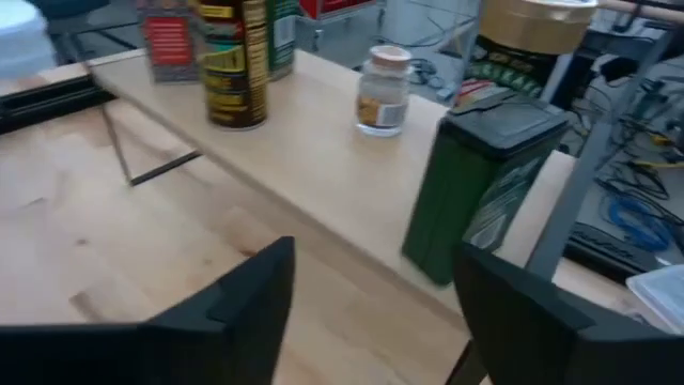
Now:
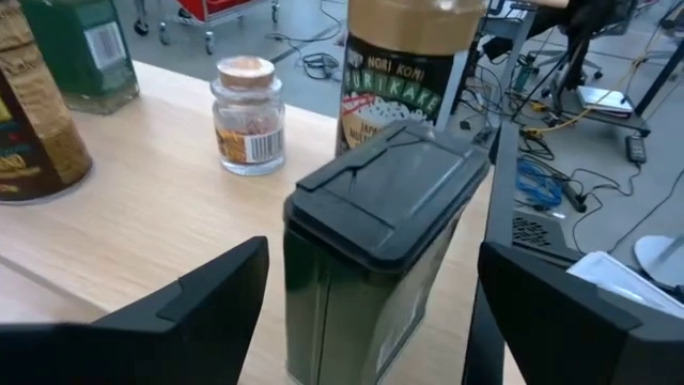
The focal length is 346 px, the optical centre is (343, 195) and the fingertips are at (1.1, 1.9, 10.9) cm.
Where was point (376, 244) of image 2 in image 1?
[493, 141]
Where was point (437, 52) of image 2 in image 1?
[546, 52]
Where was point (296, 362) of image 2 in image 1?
[413, 239]
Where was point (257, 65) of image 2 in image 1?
[399, 52]
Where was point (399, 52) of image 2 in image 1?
[516, 50]
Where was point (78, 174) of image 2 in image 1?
[262, 117]
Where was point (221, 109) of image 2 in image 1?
[367, 83]
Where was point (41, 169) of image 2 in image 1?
[247, 108]
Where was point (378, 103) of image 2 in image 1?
[492, 87]
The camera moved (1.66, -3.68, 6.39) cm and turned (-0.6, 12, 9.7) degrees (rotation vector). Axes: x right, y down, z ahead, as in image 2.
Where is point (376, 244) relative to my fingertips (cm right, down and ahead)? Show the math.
Same point in image 1: (493, 141)
Lens distortion: small
Corrected for the turn = (493, 141) rotated by (0.6, -12, -9.7) degrees = (403, 124)
Parallax in y = 124 - 244 = -120 px
Pixels from centre = 124 - 195 = -71 px
Depth = (focal length * move down - pixels from centre * move ahead) / parallax = (346 * (-3.68) - (-71) * 6.39) / (-120) = (-1273.28 - (-453.69)) / (-120) = -819.59 / (-120) = 6.8 cm
Right of the camera = (x - centre x) * depth / focal length = (376 - 343) * 6.8 / 346 = 0.6 cm
Down from the camera = (y - centre y) * depth / focal length = (244 - 195) * 6.8 / 346 = 1.0 cm
Offset = (right, down, depth) - fingertips = (0.6, 1.0, 6.8) - (1.1, 1.9, 10.9) = (-0.5, -0.9, -4.1) cm
Would the fingertips close on that exact spot? no
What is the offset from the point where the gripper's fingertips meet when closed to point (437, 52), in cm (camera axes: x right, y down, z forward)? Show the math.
Same point in image 1: (546, 52)
Lens distortion: small, but the shift is too small to rely on once the turn is undone
Depth ~ 14.3 cm
Right of the camera = (x - centre x) * depth / focal length = (437 - 343) * 14.3 / 346 = 3.9 cm
Down from the camera = (y - centre y) * depth / focal length = (52 - 195) * 14.3 / 346 = -5.9 cm
Offset = (right, down, depth) - fingertips = (3.9, -5.9, 14.3) - (1.1, 1.9, 10.9) = (2.8, -7.8, 3.4) cm
Would the fingertips close on that exact spot? no
